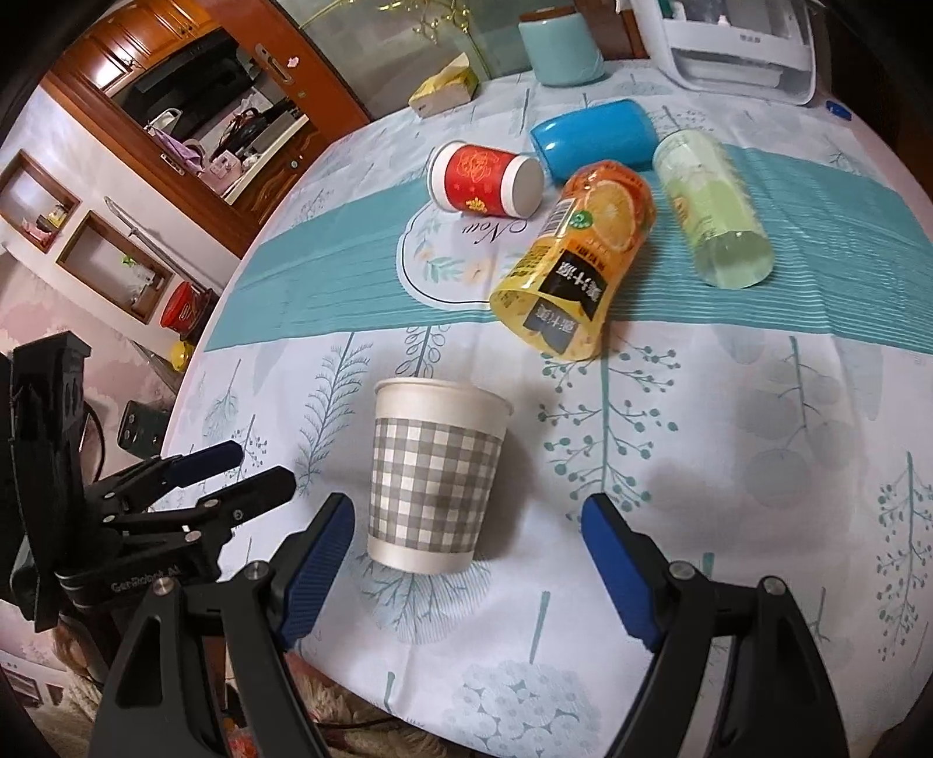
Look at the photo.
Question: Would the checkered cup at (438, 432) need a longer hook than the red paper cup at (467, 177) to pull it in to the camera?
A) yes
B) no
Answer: B) no

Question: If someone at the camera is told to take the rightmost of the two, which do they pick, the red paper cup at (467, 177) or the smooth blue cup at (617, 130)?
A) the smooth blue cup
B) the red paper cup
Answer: A) the smooth blue cup

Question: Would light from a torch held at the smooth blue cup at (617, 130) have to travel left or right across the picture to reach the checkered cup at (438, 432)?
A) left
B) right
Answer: A) left

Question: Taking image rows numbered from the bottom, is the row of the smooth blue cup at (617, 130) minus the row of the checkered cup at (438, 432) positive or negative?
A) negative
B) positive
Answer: B) positive

